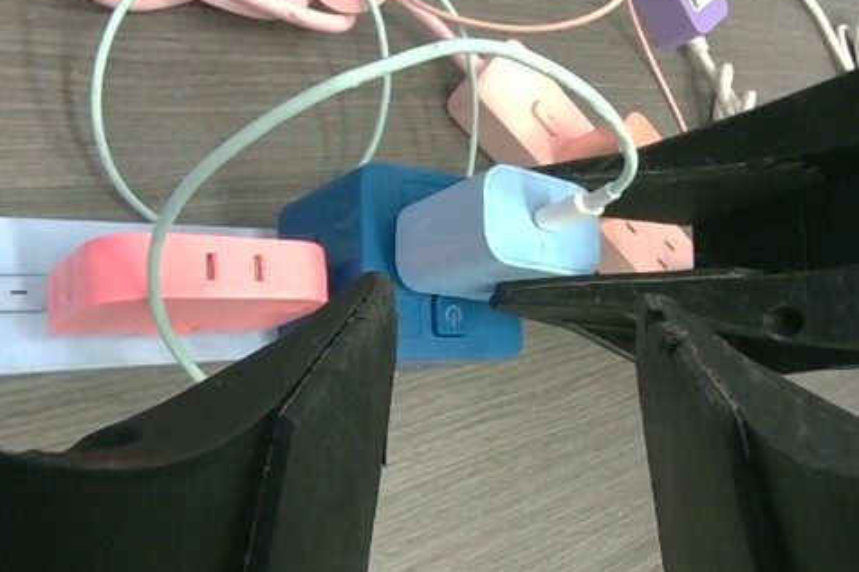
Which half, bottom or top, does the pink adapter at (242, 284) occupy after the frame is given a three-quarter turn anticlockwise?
top
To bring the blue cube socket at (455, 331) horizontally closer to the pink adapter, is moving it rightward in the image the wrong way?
yes
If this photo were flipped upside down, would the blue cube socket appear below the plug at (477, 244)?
no
